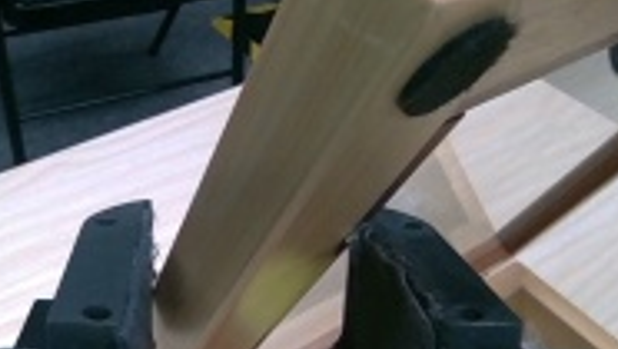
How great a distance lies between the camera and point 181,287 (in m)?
0.100

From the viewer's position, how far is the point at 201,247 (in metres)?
0.092

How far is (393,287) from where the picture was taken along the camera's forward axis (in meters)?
0.089

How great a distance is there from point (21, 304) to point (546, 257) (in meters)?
0.316

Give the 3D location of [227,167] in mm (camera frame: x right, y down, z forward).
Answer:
(-10, -1, 83)

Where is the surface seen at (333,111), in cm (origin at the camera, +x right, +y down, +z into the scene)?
(0.2, -0.6, 6.8)

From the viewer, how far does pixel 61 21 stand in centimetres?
109.0

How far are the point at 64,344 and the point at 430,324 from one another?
1.51 inches

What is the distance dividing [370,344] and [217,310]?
2.0 cm

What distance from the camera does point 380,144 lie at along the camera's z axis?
7.5 cm

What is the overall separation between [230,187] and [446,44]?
3.1 centimetres

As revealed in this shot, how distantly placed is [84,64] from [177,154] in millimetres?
1264

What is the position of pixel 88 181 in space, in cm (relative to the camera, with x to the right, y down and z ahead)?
(-14.3, 0.4, 45.1)

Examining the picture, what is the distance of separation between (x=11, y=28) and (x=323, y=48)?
1179mm

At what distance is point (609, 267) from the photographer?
474 millimetres

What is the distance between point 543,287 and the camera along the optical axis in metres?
0.344

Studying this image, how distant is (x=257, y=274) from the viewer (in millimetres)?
88

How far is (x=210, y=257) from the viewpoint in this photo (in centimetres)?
9.1
